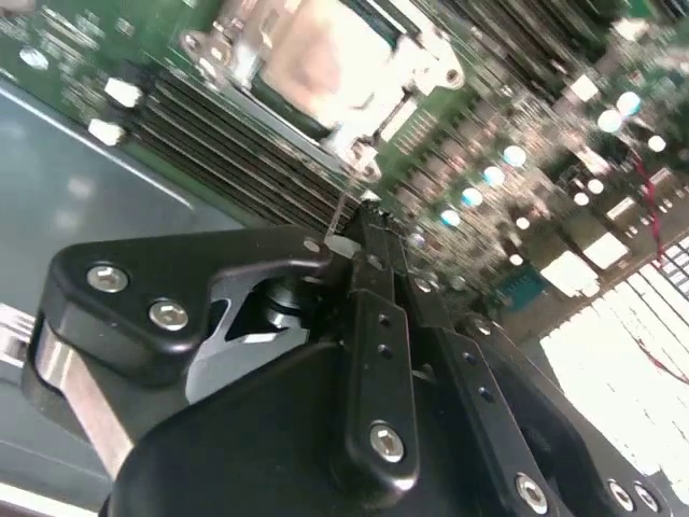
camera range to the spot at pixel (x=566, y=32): 16.9 centimetres
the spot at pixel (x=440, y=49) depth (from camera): 17.4 centimetres
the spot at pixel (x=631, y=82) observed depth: 18.1 centimetres
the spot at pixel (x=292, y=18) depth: 16.4 centimetres
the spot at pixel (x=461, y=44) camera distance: 17.4 centimetres
